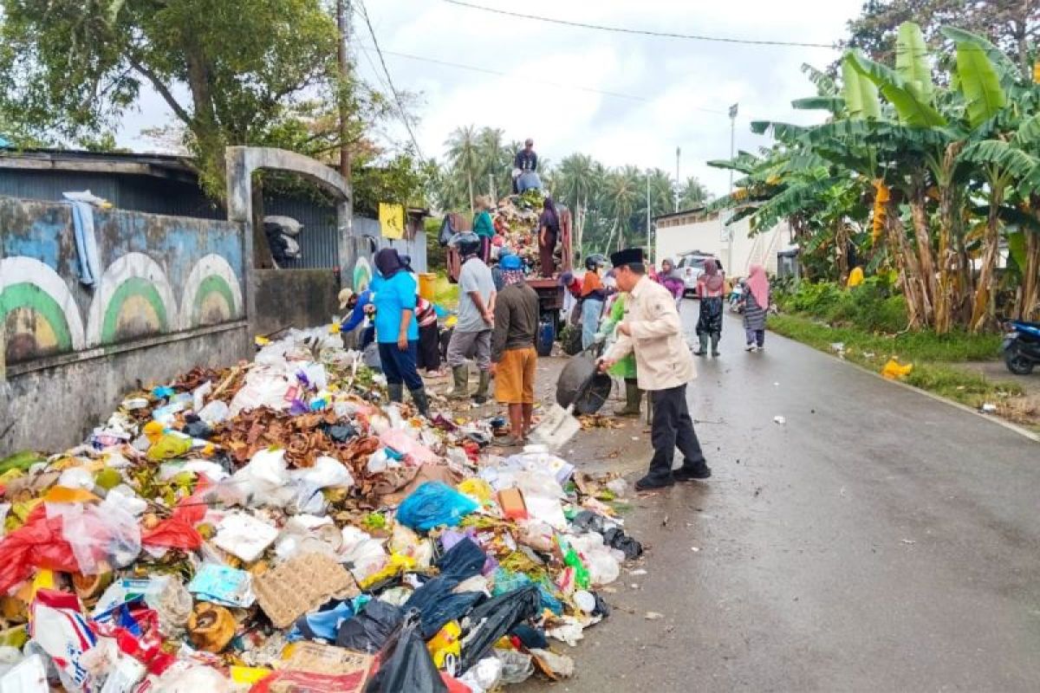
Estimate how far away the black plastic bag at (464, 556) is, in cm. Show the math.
Opposite edges: (440, 574), (477, 544)
True size ~ 27.2 cm
Apparent size = sqrt((477 - 440)**2 + (574 - 544)**2) = 48 px
Focal length ~ 880 px
Depth = focal length * true size / apparent size = 880 * 27.2 / 48 = 498.7 cm
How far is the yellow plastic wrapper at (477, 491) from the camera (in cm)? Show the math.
Opposite edges: (460, 481), (492, 502)
True size ~ 27.1 cm
Apparent size = sqrt((492 - 460)**2 + (502 - 481)**2) = 38 px
Depth = focal length * true size / apparent size = 880 * 27.1 / 38 = 627.6 cm
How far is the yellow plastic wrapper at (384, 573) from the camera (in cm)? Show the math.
Opposite edges: (358, 585), (412, 557)
True size ~ 34.1 cm
Apparent size = sqrt((412 - 358)**2 + (585 - 557)**2) = 61 px
Depth = focal length * true size / apparent size = 880 * 34.1 / 61 = 491.9 cm
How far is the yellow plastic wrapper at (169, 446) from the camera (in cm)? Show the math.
Opposite edges: (146, 453), (192, 439)
True size ~ 34.5 cm
Apparent size = sqrt((192 - 146)**2 + (453 - 439)**2) = 48 px
Depth = focal length * true size / apparent size = 880 * 34.5 / 48 = 632.5 cm
